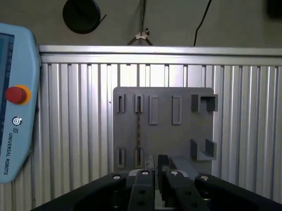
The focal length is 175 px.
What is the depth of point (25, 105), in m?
0.319
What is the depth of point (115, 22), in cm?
113.2
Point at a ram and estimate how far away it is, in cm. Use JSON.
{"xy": [139, 127], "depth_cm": 35.4}
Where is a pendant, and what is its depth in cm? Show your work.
Position in the image: (13, 110)
Edges: (20, 26), (20, 168)
Size in the image = 168 - 26 = 142 px
Real size ≈ 26.5 cm
Distance from the camera = focal length · real size / size in the image = 175 · 26.5 / 142 = 32.7 cm
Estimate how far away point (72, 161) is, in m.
0.361
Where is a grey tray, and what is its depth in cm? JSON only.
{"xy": [163, 140], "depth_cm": 36.0}
